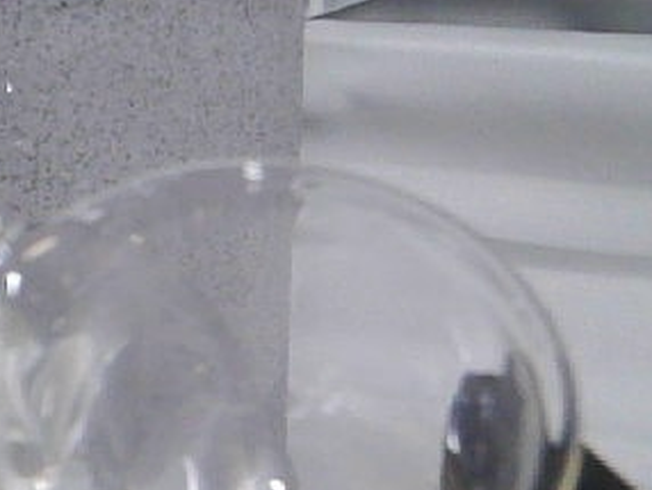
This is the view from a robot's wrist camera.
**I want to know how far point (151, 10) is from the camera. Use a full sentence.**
The camera sees point (151, 10) at a depth of 44.9 cm.

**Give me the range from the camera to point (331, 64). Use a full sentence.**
From the lens, point (331, 64) is about 57.4 cm away.

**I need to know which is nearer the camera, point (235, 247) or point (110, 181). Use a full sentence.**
From the camera's viewpoint, the closer of point (235, 247) and point (110, 181) is point (235, 247).

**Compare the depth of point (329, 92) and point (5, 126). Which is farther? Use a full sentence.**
Looking at point (329, 92) and point (5, 126), the one further back is point (329, 92).

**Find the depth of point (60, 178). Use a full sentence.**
The picture puts point (60, 178) at a depth of 41.2 cm.

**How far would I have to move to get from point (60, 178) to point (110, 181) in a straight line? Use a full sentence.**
The distance of point (60, 178) from point (110, 181) is about 3.2 cm.

